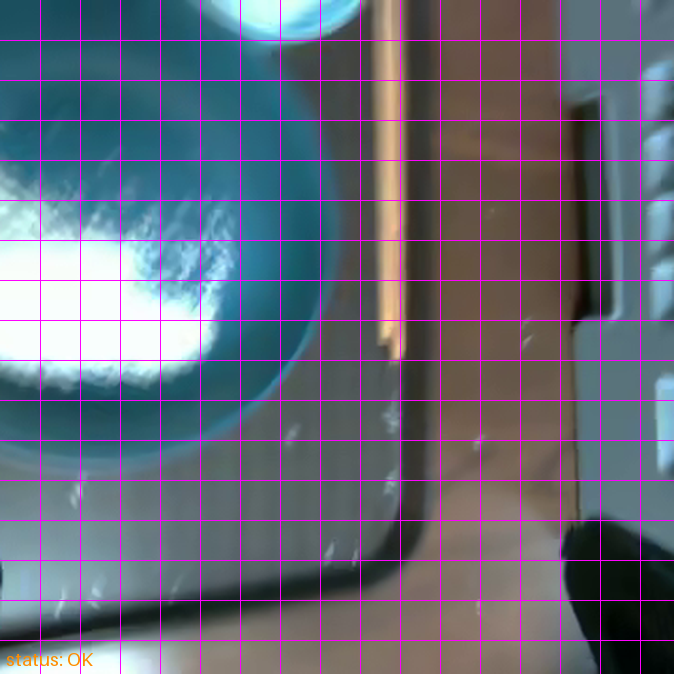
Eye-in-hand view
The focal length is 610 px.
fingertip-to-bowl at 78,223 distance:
22 centimeters
